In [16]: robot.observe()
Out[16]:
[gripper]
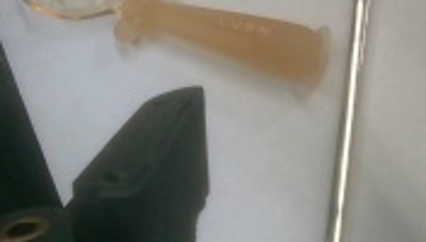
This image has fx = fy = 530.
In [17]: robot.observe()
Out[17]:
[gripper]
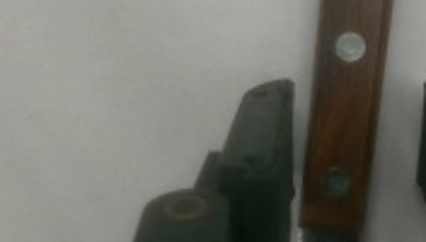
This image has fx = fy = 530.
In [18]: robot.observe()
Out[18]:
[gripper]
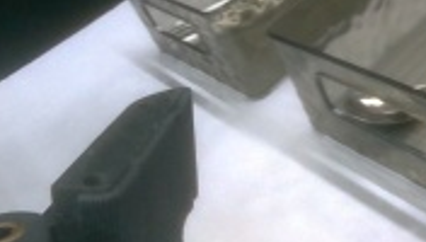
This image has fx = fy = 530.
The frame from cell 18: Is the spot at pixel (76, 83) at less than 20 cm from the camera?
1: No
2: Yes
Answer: 1
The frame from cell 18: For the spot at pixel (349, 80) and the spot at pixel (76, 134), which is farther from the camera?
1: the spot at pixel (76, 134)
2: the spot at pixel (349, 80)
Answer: 1
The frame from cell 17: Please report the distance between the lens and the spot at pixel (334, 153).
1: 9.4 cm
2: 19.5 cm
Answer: 1
